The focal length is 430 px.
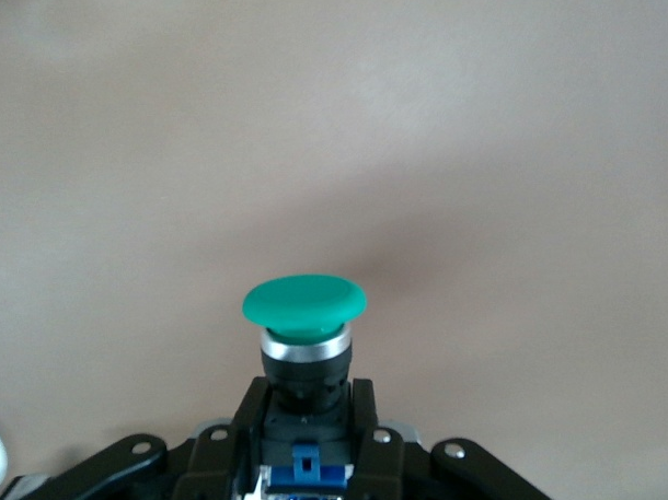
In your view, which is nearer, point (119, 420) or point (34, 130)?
point (34, 130)

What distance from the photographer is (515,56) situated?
37.8 centimetres

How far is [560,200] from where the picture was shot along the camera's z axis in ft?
1.328

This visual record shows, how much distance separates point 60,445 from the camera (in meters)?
0.541

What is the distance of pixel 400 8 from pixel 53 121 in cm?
36.4

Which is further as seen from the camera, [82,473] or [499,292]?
[499,292]

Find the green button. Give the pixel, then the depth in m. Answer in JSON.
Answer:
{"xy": [304, 301], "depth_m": 0.131}

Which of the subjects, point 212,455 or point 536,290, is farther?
point 536,290

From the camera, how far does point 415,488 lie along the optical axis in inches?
4.17

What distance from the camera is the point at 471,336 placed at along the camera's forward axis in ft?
1.472

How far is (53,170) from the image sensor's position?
45.0 centimetres

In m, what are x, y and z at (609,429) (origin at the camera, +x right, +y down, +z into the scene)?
(0.306, 0.199, 0.459)

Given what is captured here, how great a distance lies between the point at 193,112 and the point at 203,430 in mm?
367

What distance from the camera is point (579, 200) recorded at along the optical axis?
40.3 cm

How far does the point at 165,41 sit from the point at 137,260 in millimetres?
227

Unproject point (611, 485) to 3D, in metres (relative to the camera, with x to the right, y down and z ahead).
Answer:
(0.320, 0.271, 0.476)

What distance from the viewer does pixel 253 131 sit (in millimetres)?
419

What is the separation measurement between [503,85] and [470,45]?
0.047 metres
